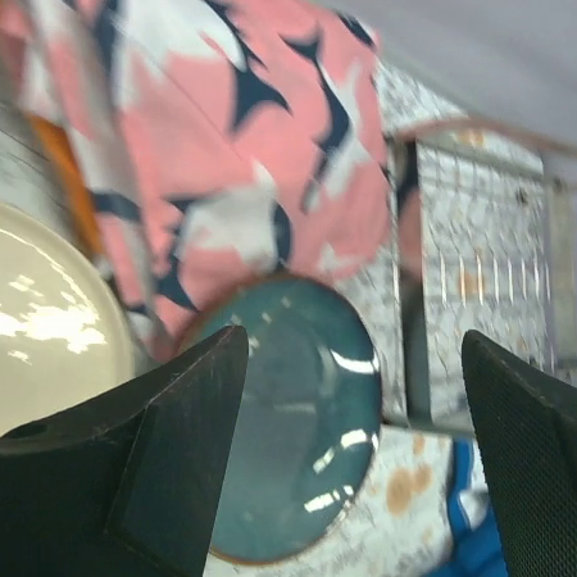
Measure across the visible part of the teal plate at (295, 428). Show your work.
Actual size ~ 21.4 cm
Edges: (275, 274), (304, 549)
Size in pixels = sqrt((304 - 275)**2 + (549 - 274)**2) = 277 px
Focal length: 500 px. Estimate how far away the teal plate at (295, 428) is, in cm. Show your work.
Distance = focal length * actual size / size in pixels = 500 * 21.4 / 277 = 38.6 cm
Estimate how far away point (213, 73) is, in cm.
30.3
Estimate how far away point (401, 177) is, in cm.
46.7
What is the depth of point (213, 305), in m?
0.347
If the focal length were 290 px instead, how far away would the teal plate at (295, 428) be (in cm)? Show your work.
Distance = focal length * actual size / size in pixels = 290 * 21.4 / 277 = 22.4 cm
